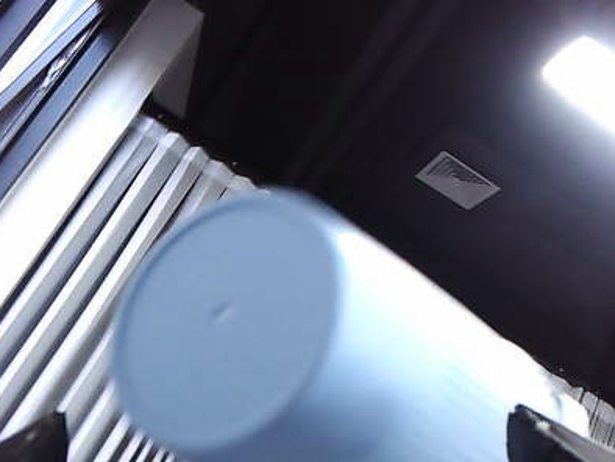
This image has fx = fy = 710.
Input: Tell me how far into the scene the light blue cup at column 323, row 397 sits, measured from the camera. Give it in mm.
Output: 141 mm
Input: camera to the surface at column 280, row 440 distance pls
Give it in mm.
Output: 143 mm
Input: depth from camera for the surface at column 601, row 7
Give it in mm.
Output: 2429 mm
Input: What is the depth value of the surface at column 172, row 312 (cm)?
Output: 17.1 cm
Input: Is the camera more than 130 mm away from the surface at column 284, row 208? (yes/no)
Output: yes
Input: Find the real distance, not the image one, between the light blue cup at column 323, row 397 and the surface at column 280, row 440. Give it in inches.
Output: 0.5 in
